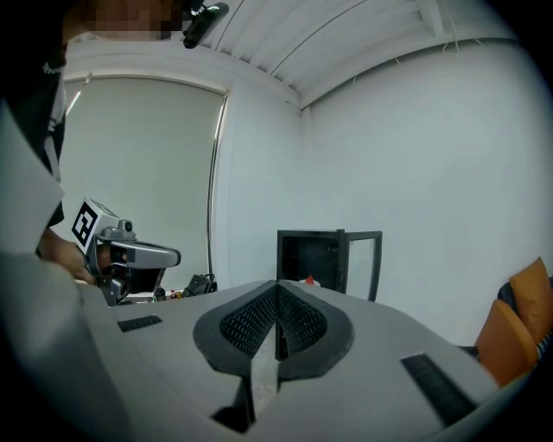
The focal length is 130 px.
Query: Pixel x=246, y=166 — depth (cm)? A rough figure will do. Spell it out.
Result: one hundred ten centimetres
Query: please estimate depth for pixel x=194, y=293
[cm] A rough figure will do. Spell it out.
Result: eighty-two centimetres
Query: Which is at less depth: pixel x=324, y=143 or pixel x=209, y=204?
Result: pixel x=209, y=204
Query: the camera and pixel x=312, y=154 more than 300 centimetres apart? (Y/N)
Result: N
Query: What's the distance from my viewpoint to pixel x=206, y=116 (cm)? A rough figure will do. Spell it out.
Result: one hundred one centimetres
